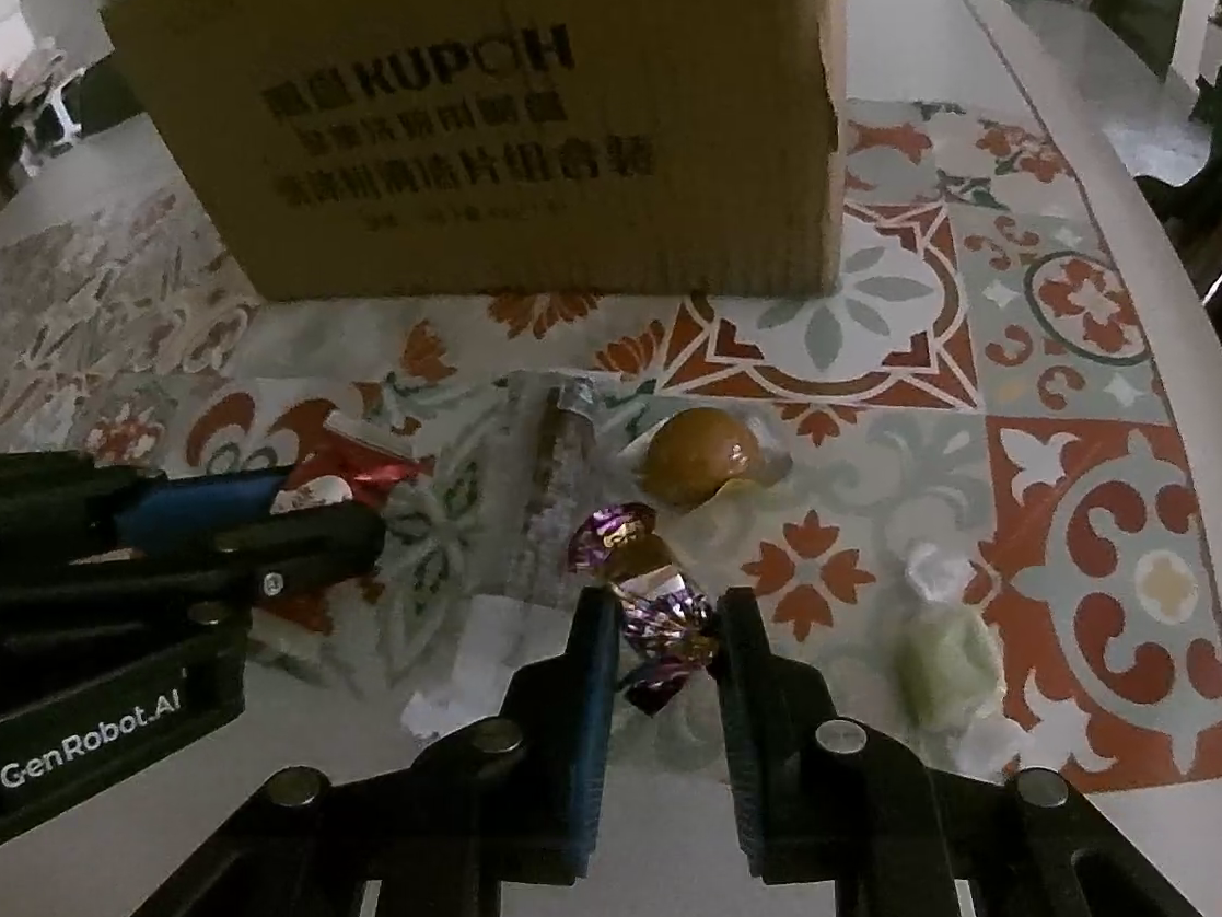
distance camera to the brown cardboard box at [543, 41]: 5.6 in
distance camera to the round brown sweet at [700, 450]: 5.9 in
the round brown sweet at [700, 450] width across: 1.1 in
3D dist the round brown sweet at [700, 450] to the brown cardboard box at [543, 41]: 4.1 in
